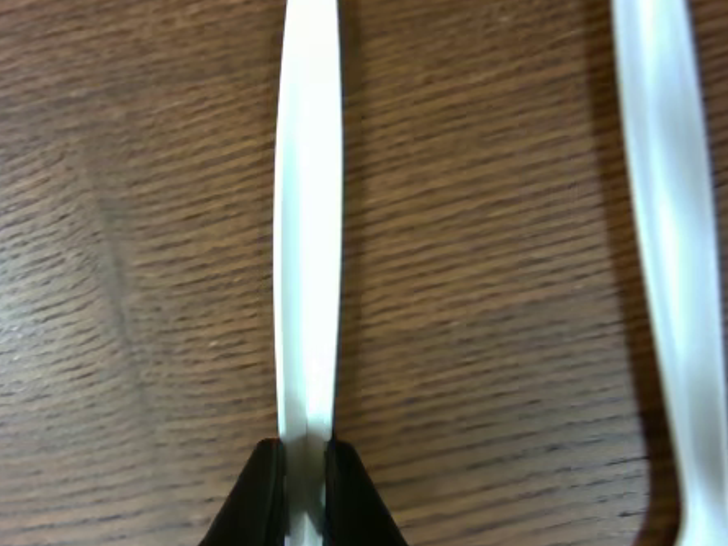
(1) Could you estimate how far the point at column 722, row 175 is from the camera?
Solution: 9.7 cm
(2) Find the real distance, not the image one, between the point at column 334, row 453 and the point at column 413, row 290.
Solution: 3.1 cm
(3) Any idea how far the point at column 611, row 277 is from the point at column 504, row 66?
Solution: 4.1 cm
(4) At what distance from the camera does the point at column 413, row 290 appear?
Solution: 9.6 cm
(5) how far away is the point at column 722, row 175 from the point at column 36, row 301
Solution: 12.4 cm
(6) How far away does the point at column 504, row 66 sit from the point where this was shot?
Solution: 9.3 cm
